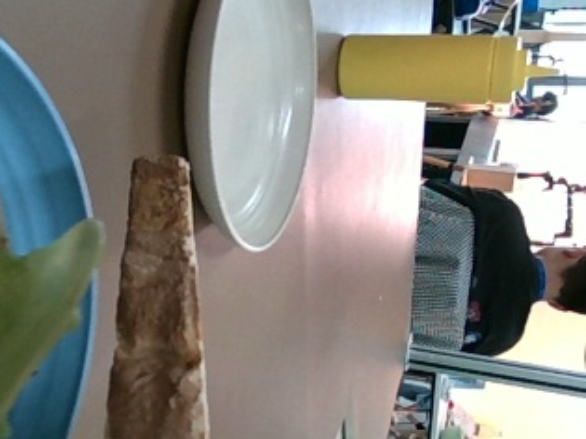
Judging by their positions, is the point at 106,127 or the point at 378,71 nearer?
the point at 106,127

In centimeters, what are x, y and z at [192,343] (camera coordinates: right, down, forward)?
(-1.9, 2.3, 13.4)

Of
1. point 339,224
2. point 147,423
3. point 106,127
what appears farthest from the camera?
point 339,224

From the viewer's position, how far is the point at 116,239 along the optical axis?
1.132ft

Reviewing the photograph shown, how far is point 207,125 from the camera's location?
0.393 meters

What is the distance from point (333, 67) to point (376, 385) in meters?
0.679

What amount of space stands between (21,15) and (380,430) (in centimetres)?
118.0

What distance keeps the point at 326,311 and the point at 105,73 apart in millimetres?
515

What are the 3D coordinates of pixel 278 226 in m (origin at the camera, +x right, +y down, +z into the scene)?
(-0.012, 0.005, 0.530)

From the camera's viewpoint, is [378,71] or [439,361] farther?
[439,361]

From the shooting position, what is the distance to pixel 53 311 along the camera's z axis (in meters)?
0.201

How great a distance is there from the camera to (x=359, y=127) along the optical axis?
2.866ft

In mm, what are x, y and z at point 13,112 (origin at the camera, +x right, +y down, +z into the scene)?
(-98, -38, 246)

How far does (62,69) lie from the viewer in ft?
0.968

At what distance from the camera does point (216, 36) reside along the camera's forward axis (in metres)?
0.392

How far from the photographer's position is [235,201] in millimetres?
482

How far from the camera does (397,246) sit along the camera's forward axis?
4.188ft

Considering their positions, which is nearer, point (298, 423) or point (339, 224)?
point (298, 423)

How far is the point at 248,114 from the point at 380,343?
0.783 m

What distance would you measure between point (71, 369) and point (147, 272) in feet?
0.520

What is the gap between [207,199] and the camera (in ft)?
1.376

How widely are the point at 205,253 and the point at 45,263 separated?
25.4 cm

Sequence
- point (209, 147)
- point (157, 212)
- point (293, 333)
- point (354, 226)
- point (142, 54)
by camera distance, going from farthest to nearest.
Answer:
point (354, 226), point (293, 333), point (209, 147), point (142, 54), point (157, 212)
